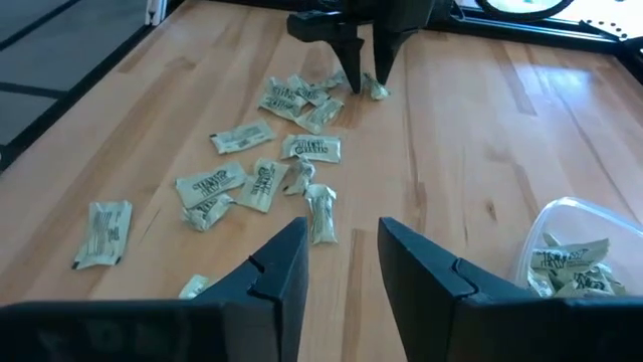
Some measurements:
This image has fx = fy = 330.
[request] How far apart are the point at <360, 300> and the point at <617, 137> in real space, point to point (cm)?
[reply] 39
[request] What depth does the camera see the point at <576, 269> at (cm)?
[reply] 23
[request] From where this photo was taken, how far away is the point at <221, 51> (cm)?
[reply] 45
[request] In terms of distance from the camera, does the point at <360, 300> exceed the point at <43, 177>? Write 1 for yes and 0 for no.
[reply] 0
[request] For this image, is the camera closer to the point at <598, 69> or not, when compared with the point at <402, 99>? Write 1 for yes and 0 for no.
[reply] 0
[request] How far is the point at <617, 137> from me, looking through this camera (cm)?
[reply] 39
